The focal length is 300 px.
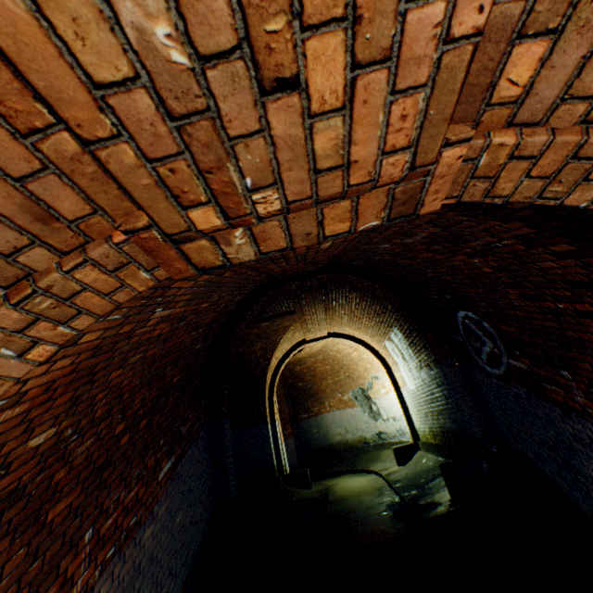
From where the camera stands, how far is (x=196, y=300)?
292cm

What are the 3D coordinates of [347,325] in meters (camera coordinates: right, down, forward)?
(1.74, 0.99, 10.02)

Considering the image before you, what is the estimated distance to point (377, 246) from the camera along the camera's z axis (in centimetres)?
333

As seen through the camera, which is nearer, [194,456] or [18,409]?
[18,409]

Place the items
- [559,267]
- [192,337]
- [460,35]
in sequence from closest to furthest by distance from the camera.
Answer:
[460,35] → [559,267] → [192,337]

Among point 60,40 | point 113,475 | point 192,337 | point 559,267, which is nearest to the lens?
point 60,40

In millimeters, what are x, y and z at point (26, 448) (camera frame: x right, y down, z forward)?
(-1587, 896, 1742)

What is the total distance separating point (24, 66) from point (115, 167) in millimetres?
201

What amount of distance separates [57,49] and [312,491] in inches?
404

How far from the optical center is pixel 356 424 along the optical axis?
1314 cm

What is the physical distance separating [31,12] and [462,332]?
5.29 m

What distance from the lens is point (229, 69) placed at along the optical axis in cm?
53

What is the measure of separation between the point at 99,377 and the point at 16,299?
155 centimetres

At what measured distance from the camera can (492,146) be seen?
2.93ft

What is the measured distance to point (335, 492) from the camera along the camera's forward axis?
8578mm

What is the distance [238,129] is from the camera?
2.07 feet

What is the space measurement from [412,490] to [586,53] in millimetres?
7359

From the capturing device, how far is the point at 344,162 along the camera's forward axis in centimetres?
78

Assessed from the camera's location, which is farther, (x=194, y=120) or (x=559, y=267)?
(x=559, y=267)

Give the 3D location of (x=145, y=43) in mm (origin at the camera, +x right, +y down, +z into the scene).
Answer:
(-240, -404, 473)

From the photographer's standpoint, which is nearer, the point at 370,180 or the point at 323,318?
the point at 370,180

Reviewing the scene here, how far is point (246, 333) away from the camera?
8883mm

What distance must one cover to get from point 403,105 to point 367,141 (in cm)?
10
